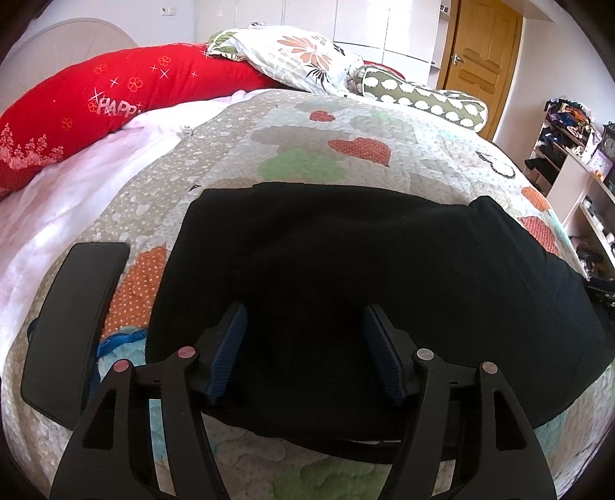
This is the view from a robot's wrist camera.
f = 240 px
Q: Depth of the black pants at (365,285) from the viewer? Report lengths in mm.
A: About 118mm.
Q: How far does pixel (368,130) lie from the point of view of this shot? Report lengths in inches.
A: About 14.0in.
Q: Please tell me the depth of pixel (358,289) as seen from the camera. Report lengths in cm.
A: About 11.6cm.
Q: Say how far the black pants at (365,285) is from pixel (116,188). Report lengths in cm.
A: About 29.9cm.
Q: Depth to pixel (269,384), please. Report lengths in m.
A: About 0.089m.
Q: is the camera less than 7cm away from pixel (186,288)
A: No.
